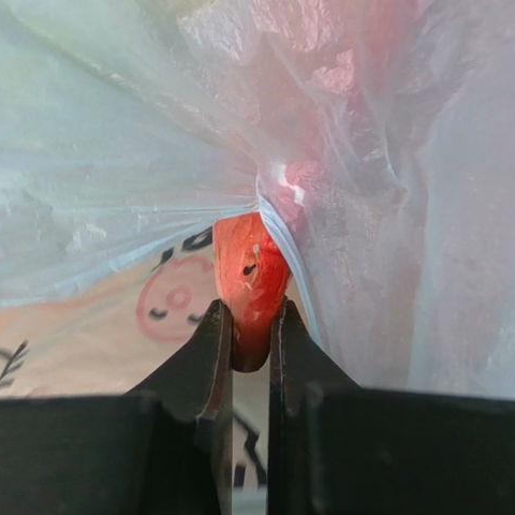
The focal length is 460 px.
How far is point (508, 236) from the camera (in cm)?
16.0
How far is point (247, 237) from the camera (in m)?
0.13
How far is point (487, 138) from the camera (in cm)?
16.3
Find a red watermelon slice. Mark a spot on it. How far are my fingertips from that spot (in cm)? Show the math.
Where the fingertips would meet: pixel (247, 309), depth ≈ 14.9 cm
Red watermelon slice: pixel (251, 281), depth ≈ 12.2 cm
Ahead = object depth - fingertip depth = 12.2 - 14.9 = -2.7 cm
Right of the fingertips ≈ 0.1 cm
Down from the fingertips ≈ -1.0 cm
Total distance = √(ahead² + right² + down²) = √((-2.7)² + 0.1² + (-1.0)²) = 2.9 cm
